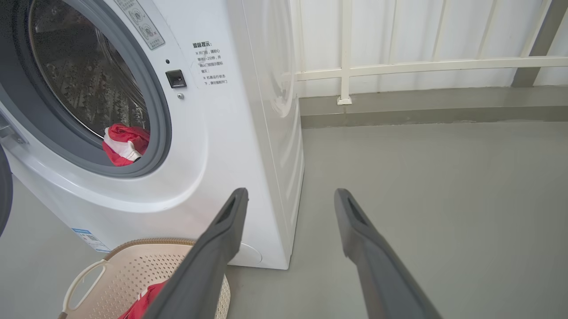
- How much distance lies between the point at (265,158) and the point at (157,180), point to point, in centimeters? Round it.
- Just about 23 centimeters.
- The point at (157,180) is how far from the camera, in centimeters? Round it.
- It's about 41 centimeters away.
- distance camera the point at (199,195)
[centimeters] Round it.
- Looks like 39 centimeters.
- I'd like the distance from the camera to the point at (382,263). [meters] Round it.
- 0.07 meters from the camera.
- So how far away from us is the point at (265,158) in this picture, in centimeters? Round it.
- Close to 34 centimeters.
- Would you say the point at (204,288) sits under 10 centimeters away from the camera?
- Yep.
